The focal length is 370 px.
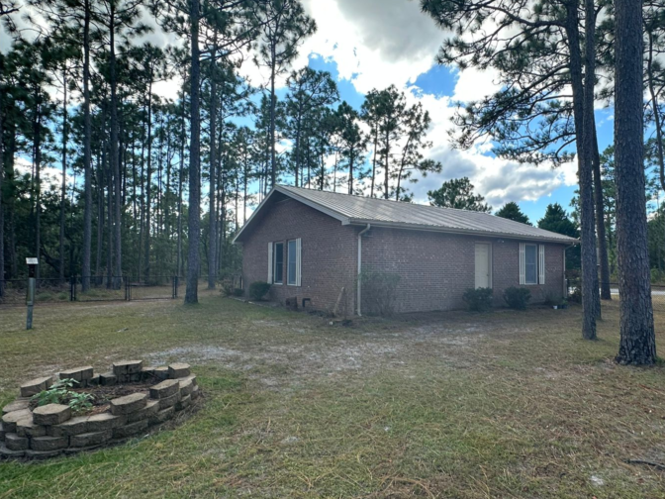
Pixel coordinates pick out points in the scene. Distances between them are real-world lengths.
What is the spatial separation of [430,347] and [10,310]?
39.7ft

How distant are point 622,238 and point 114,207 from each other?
71.3ft

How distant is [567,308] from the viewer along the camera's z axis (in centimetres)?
1164

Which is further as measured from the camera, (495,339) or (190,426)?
(495,339)

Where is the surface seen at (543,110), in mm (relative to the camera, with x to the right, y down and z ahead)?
(5292, -3448, 8277)

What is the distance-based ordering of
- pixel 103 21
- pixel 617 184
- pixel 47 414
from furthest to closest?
pixel 103 21, pixel 617 184, pixel 47 414

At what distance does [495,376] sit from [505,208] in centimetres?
2881

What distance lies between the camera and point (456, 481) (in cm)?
216

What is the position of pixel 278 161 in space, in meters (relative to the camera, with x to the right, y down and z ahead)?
(-3.30, -6.15, 27.18)

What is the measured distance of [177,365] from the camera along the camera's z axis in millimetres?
4233

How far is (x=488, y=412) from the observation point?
3.18 metres

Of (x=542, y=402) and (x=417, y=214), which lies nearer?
(x=542, y=402)

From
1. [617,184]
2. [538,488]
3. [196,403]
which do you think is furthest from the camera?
[617,184]

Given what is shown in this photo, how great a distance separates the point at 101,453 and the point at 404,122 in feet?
80.9

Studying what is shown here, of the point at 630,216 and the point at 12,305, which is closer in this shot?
the point at 630,216

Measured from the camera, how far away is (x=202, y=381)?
4.50 m

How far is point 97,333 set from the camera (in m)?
8.11

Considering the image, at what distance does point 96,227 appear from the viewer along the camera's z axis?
87.4ft

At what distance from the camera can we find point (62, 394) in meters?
3.43

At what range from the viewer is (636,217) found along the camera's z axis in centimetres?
443

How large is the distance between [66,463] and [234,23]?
15186mm

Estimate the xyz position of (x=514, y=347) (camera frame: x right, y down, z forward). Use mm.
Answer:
(3224, 1710, 5875)

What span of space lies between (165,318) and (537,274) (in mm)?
11987
